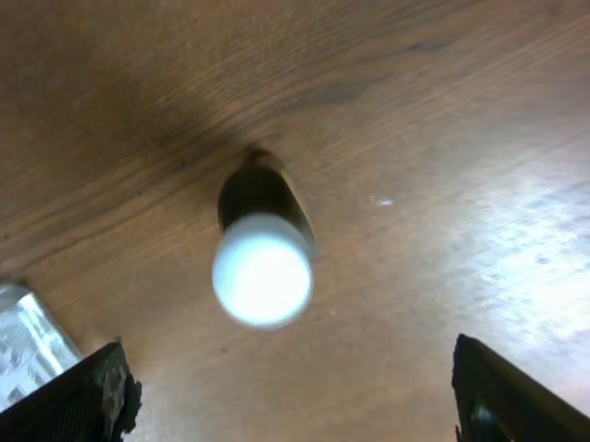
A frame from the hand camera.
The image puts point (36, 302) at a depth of 231 mm.
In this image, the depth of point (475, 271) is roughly 239 mm.
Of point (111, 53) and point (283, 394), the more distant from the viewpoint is point (283, 394).
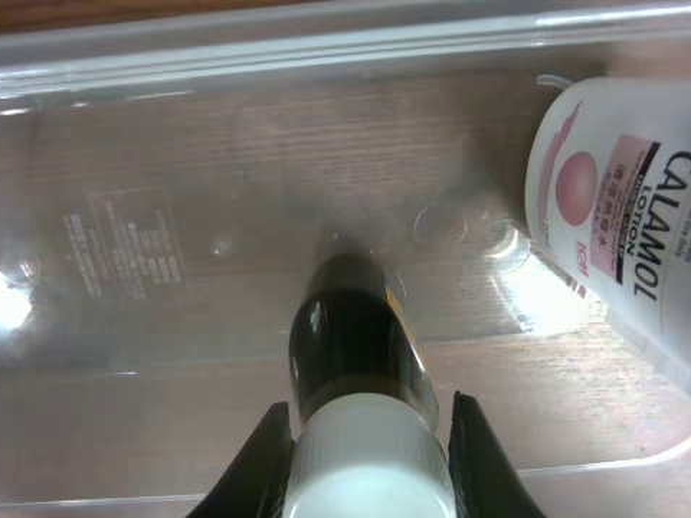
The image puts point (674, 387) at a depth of 216 mm.
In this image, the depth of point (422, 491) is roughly 63 mm.
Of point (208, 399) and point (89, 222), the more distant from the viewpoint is point (208, 399).
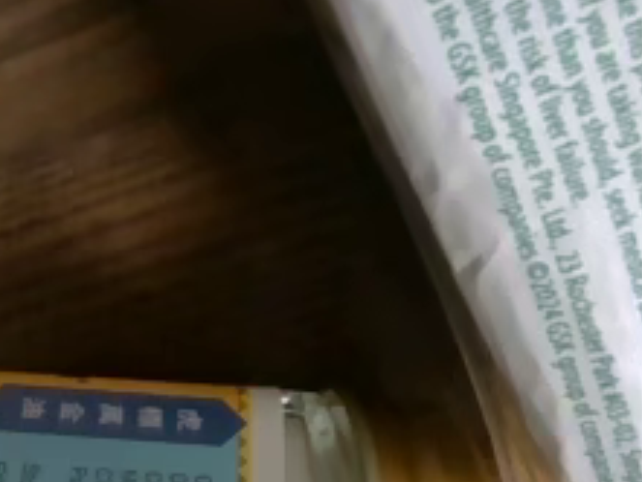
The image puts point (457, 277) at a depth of 73 mm.
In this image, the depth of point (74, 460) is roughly 70 mm.
